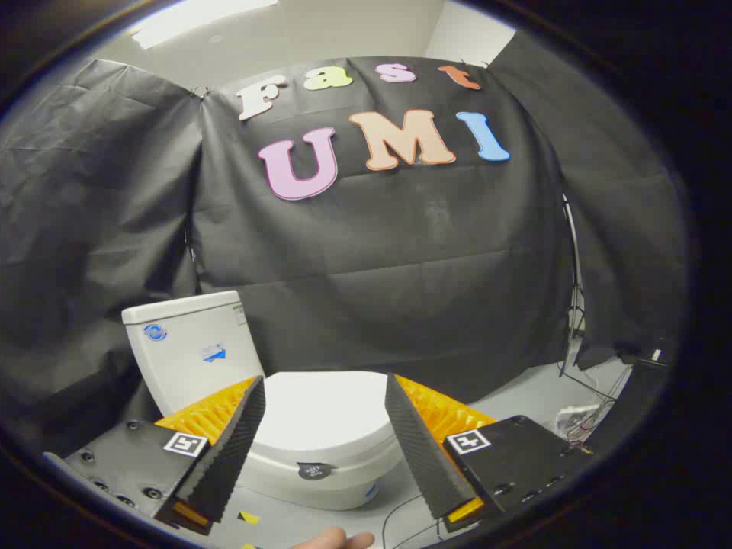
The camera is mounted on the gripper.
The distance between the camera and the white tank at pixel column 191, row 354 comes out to 438 millimetres.
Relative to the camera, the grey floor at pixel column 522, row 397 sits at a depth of 749 millimetres.
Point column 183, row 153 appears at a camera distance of 742 millimetres.
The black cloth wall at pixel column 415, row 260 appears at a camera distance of 832 millimetres.
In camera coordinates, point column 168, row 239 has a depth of 678 millimetres.
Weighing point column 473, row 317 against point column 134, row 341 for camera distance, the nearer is point column 134, row 341.
